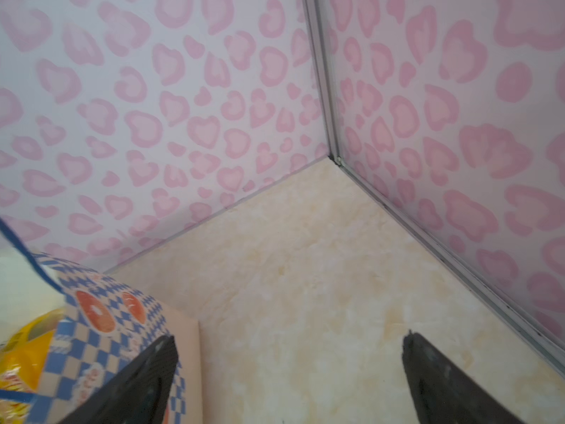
(1) I'm wondering how far the bag seen at (112,330) is from point (50,399). Tell me briefly.
Solution: The real-world distance between point (50,399) and the bag seen at (112,330) is approximately 7.0 cm.
(2) the depth at point (50,399)? Tell me briefly.
Solution: From where the picture was taken, point (50,399) is about 16.1 cm away.
(3) Is the bag seen at (112,330) less than 9.6 cm out from the lens?
Solution: no
(4) So which is further, point (412,166) or point (301,387)? Tell me briefly.
Solution: Seen from the camera, of point (412,166) and point (301,387) the further one is point (412,166).
(5) Judging by depth only, is point (191,44) nearer to the viewer than point (208,408)?
Solution: no
(6) Who is nearer to the camera, point (266,90) or point (399,82)? Tell me briefly.
Solution: The nearer to the camera, of point (266,90) and point (399,82), is point (399,82).
